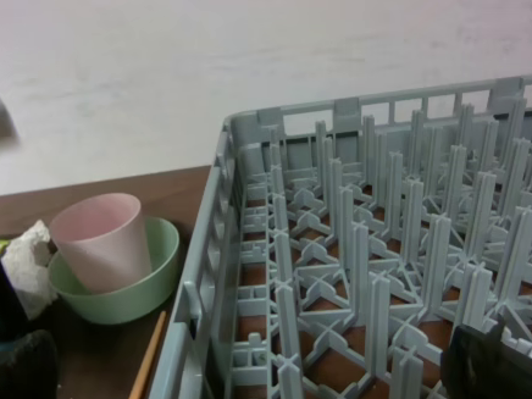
Should a centred tool travel towards or away from the left side of the frame to grab the pink cup? -> Towards.
In a selfie-style mirrored version of this photo, is the pink cup on the right side? -> Yes.
